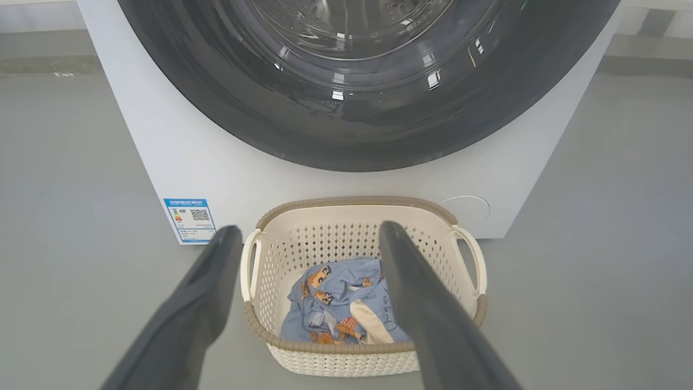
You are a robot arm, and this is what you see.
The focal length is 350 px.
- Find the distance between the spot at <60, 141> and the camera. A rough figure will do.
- roughly 78 cm
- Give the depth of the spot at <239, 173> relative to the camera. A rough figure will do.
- roughly 48 cm
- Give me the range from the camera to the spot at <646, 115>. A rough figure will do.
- roughly 103 cm
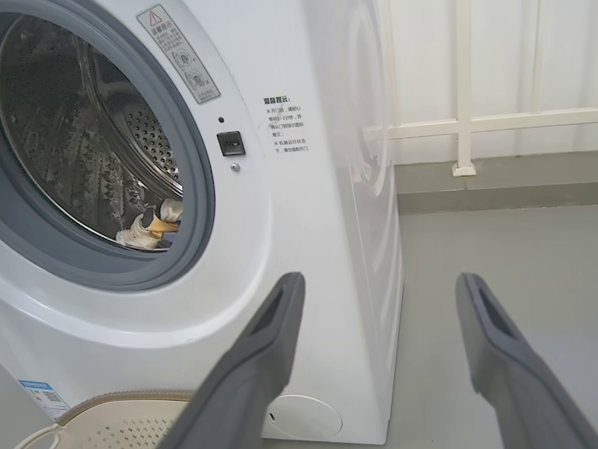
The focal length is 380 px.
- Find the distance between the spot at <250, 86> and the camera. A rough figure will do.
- roughly 31 cm
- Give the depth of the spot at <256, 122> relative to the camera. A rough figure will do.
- roughly 32 cm
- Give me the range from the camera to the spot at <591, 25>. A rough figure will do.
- roughly 84 cm
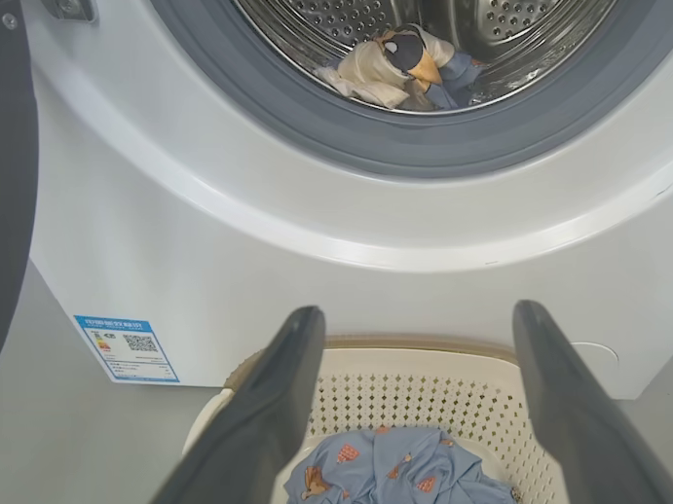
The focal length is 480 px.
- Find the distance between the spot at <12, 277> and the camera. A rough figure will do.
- roughly 27 cm
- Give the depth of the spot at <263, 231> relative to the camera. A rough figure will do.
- roughly 37 cm
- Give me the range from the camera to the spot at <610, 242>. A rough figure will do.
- roughly 33 cm
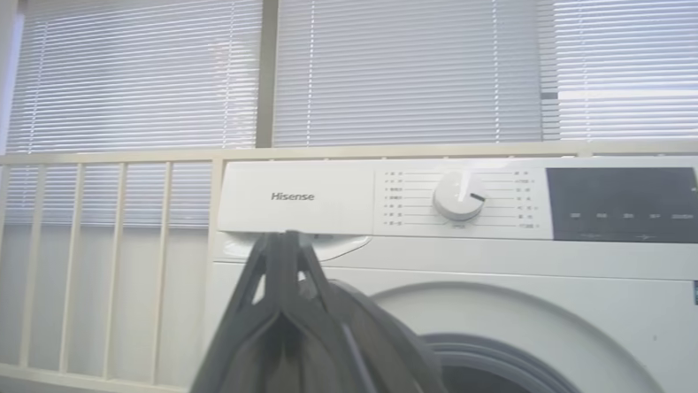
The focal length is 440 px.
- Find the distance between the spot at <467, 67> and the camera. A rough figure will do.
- roughly 127 cm
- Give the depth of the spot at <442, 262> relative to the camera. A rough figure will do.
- roughly 49 cm
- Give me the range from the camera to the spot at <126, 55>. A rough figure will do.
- roughly 138 cm
